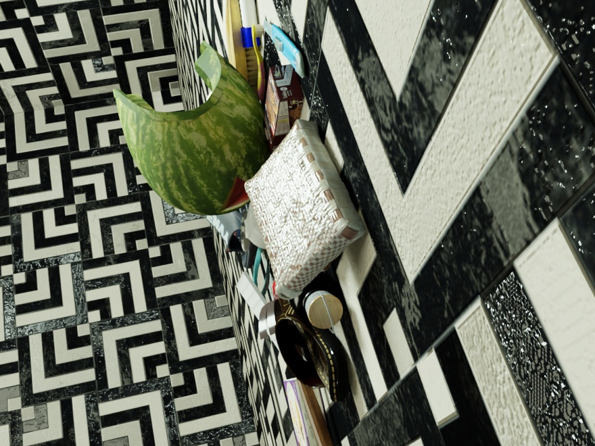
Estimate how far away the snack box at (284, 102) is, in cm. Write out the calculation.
Opposite edges: (272, 66), (276, 147)
Real size across the line of sight: about 10.9 cm
Size in the image = sqrt((276 - 272)^2 + (147 - 66)^2) = 81 px
Focal length: about 620 px
Distance = focal length * real size / size in the image = 620 * 10.9 / 81 = 83.4 cm
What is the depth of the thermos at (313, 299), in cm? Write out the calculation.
Opposite edges: (299, 317), (338, 282)
Real size across the line of sight: about 6.9 cm
Size in the image = sqrt((338 - 299)^2 + (317 - 282)^2) = 52 px
Distance = focal length * real size / size in the image = 620 * 6.9 / 52 = 82.3 cm
